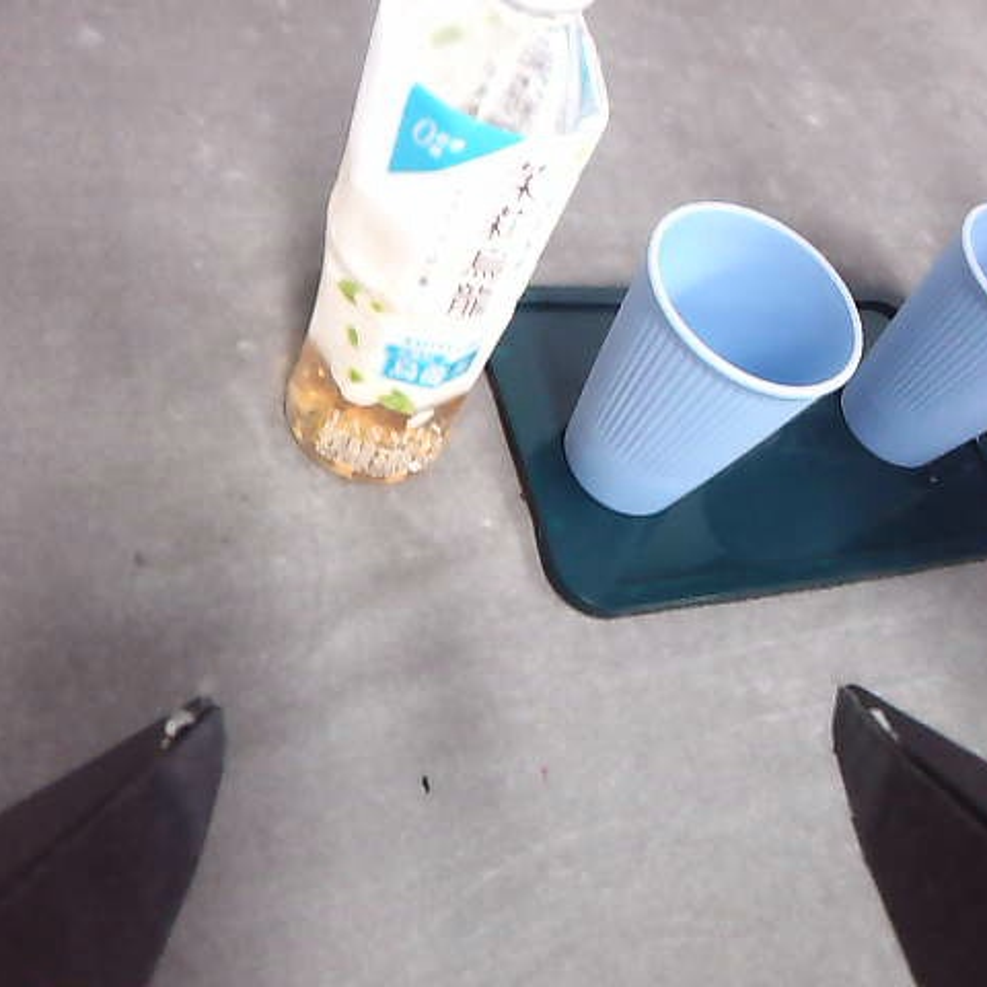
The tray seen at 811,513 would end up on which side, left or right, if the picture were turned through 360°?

right

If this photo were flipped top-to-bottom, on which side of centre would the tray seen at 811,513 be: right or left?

right

